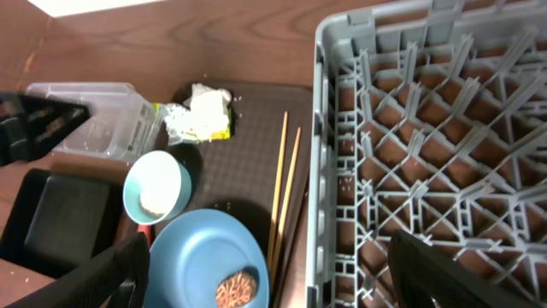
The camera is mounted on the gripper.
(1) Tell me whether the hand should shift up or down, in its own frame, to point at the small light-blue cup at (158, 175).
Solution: In gripper coordinates, pointing straight at the small light-blue cup at (158, 175) requires the gripper to move down.
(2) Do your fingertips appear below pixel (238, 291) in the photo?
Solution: No.
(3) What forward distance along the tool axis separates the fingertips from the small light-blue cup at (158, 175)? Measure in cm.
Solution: Roughly 35.1cm ahead of the tips.
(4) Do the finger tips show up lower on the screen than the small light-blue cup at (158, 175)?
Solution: Yes.
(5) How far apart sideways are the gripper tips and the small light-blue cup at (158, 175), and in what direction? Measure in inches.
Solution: 7.8in left to line up with the small light-blue cup at (158, 175).
